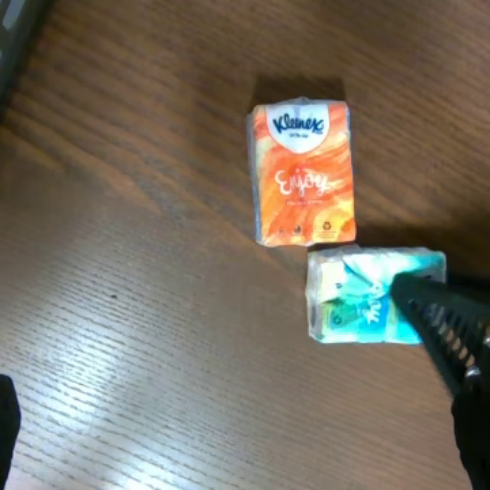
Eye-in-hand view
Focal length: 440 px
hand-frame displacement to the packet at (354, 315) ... Right 66 millimeters, down 65 millimeters, forward 126 millimeters.
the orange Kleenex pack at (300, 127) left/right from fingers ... Right 36 millimeters.
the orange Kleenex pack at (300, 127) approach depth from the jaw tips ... 163 millimeters.
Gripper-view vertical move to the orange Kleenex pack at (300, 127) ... Up.
